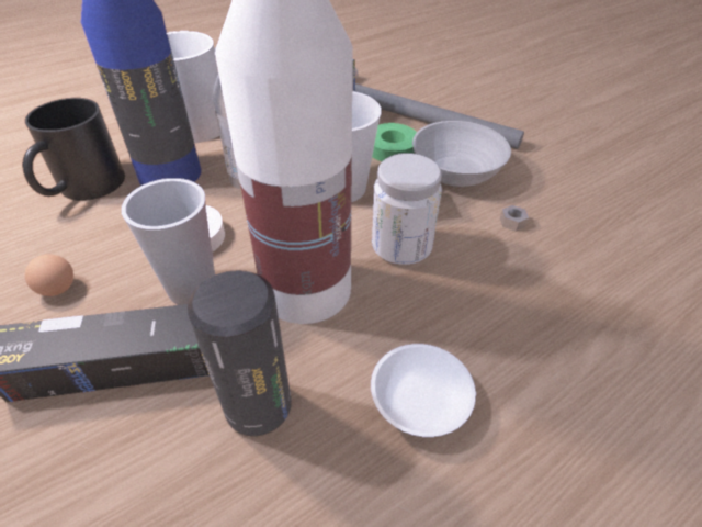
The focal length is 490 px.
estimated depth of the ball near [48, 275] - 45 centimeters.
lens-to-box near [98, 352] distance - 38 centimeters.
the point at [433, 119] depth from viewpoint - 69 centimeters.
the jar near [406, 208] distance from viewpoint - 45 centimeters.
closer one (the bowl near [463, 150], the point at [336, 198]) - The point at [336, 198].
